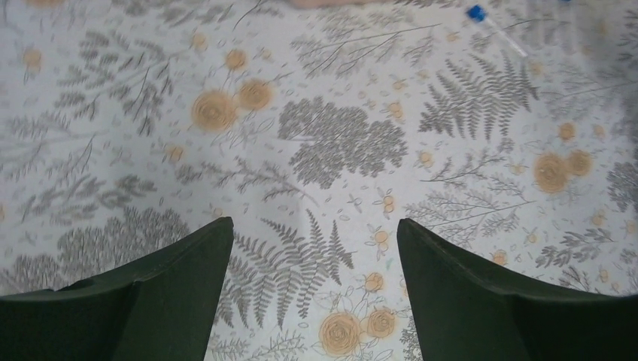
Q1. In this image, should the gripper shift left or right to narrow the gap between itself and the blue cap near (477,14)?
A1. Right

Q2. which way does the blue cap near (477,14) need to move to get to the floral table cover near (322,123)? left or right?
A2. Left

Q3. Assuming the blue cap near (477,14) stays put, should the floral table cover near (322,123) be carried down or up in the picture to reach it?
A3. Up

